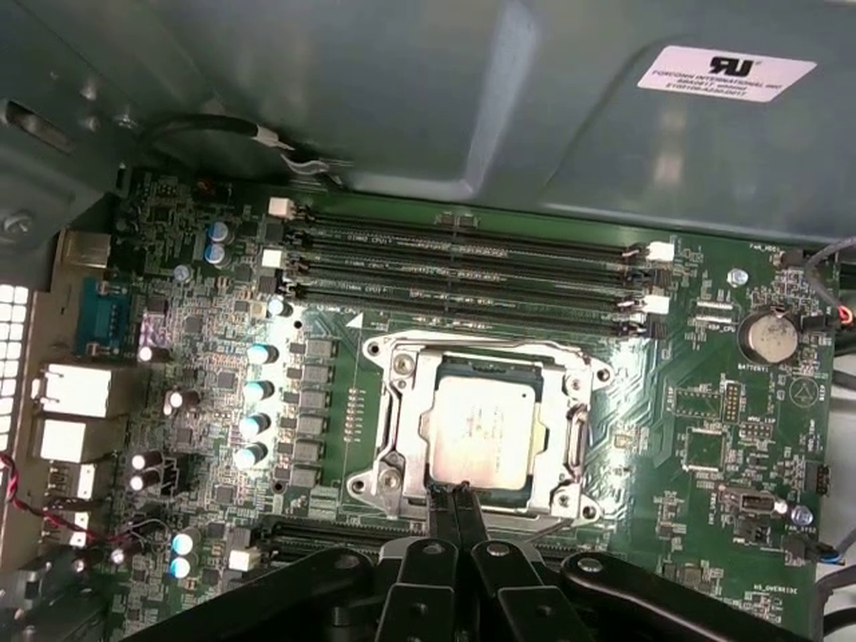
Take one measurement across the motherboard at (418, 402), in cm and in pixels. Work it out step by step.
Actual span ≈ 28.8 cm
Edge pixels: (138, 405), (829, 399)
Span in pixels = √((829 − 138)² + (405 − 399)²) = 691 px
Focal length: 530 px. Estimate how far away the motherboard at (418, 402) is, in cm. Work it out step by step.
Distance = focal length × actual span / span in pixels = 530 × 28.8 / 691 = 22.1 cm
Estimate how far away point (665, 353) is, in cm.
22.0
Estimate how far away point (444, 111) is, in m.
0.154
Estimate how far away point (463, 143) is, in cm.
17.4
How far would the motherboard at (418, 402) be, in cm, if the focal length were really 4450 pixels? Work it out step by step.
Distance = focal length × actual span / span in pixels = 4450 × 28.8 / 691 = 185.5 cm
